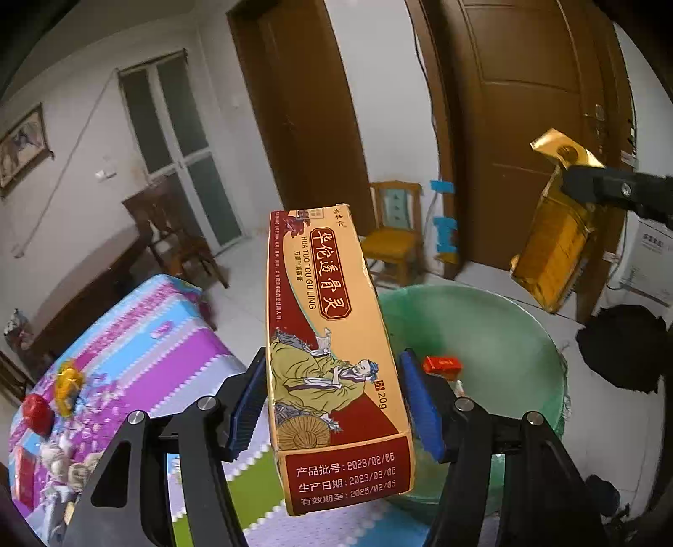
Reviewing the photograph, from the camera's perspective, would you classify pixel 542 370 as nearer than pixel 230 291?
Yes

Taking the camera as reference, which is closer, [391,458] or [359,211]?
[391,458]

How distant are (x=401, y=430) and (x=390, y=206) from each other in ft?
4.171

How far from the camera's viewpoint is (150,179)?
1547mm

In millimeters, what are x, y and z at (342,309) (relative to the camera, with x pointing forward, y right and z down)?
(114, 2, 10)

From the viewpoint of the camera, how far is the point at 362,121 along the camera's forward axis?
107.6 cm

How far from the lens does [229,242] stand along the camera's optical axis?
91.19 inches

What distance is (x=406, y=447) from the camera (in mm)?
81

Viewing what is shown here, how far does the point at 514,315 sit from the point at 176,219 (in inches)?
85.13

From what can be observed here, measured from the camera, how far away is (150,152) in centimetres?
148.4

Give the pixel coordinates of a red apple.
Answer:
(37, 412)

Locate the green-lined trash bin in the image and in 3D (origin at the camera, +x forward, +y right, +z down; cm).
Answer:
(504, 336), at (24.7, 19.2, 5.7)

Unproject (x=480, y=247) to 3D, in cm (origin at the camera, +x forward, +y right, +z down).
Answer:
(125.9, 79.4, -21.5)

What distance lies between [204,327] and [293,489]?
304 mm

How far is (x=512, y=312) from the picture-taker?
230 mm

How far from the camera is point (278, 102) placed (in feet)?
4.972

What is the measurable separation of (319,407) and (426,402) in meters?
0.038

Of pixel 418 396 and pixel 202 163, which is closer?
pixel 418 396

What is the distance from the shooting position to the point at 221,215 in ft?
7.133
